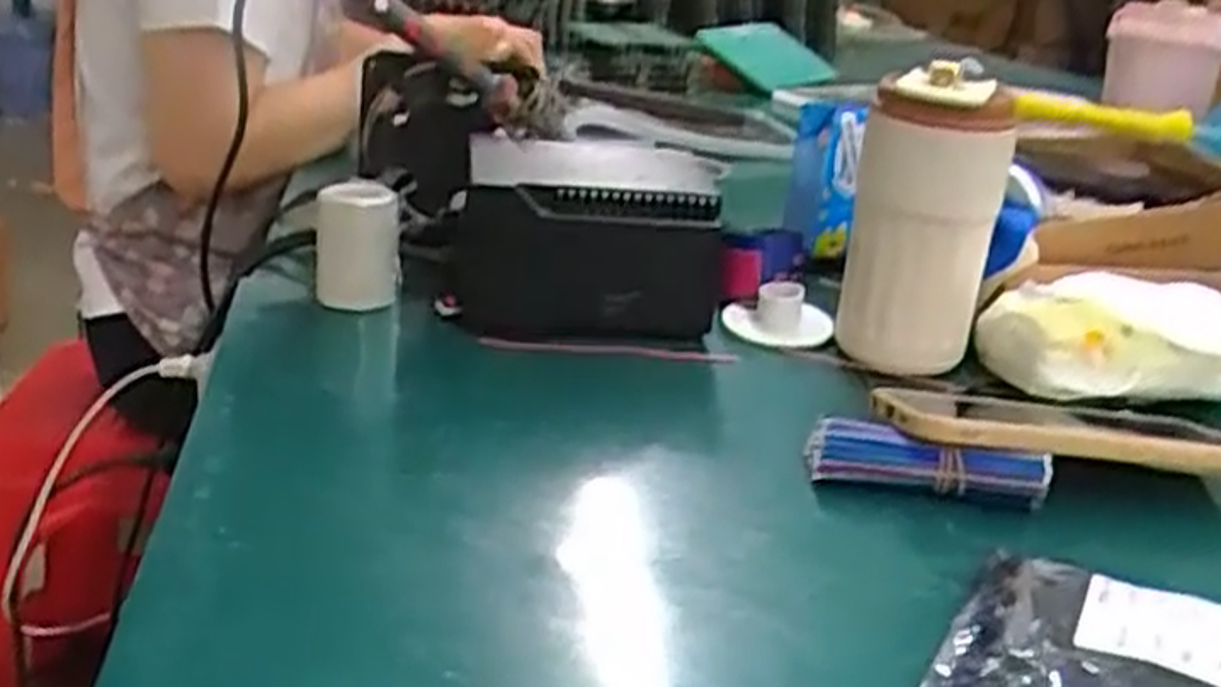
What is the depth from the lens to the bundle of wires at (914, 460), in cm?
54.6
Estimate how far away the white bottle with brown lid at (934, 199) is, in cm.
65.8
